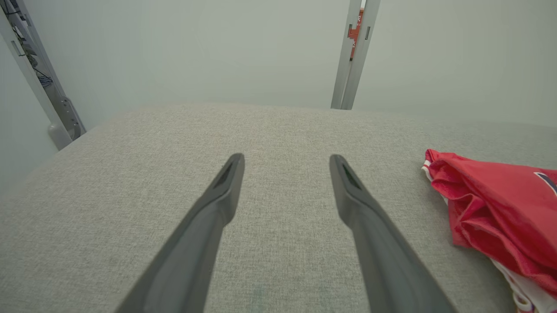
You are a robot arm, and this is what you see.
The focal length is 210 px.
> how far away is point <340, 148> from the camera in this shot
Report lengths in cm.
30.3 centimetres
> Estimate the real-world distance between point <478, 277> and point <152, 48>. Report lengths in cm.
86.6 centimetres
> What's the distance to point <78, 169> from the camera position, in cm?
26.0 centimetres
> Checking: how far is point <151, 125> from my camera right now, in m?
0.352 metres
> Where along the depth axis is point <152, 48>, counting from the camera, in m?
0.656 metres
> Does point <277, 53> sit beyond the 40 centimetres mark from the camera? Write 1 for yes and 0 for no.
1
